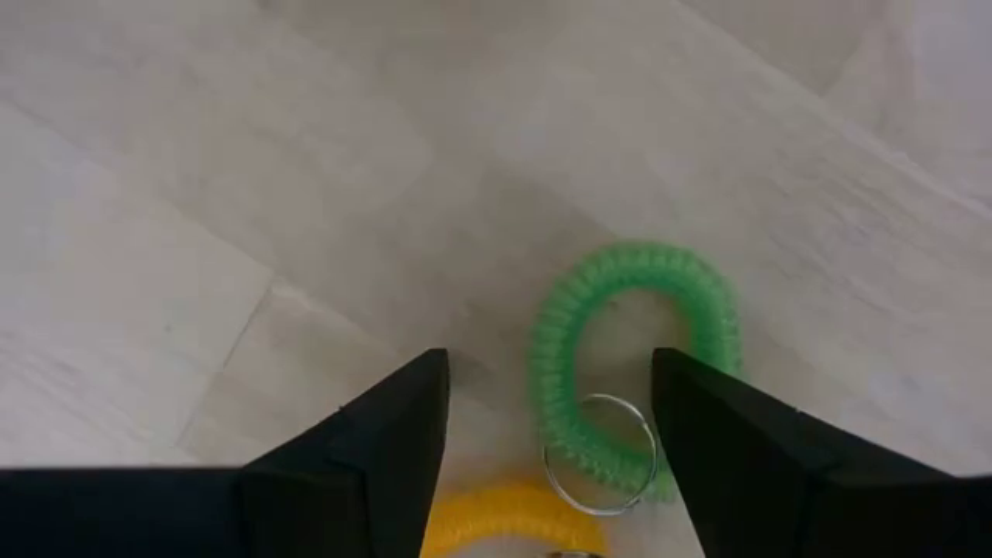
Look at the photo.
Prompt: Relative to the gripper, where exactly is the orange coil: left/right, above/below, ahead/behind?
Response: Left by 7mm, down by 28mm, back by 12mm.

